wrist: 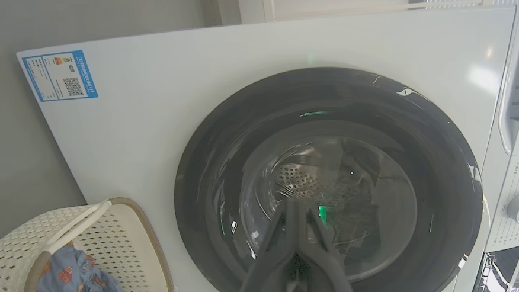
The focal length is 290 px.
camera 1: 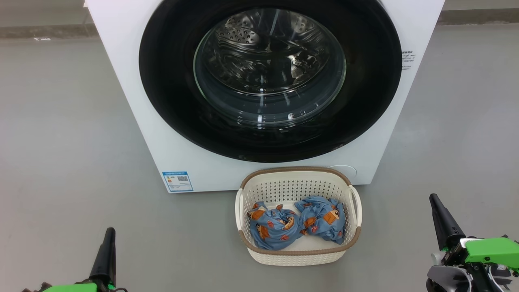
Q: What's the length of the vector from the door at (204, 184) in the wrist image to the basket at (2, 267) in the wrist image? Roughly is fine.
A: 10 in
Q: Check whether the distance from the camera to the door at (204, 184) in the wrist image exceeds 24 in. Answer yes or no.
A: No
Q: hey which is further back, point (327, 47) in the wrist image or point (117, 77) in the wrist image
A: Point (117, 77) in the wrist image
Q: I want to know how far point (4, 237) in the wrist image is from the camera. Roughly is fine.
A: 17 in
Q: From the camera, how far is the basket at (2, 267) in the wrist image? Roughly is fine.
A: 15 in
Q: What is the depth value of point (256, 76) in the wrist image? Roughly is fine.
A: 16 in
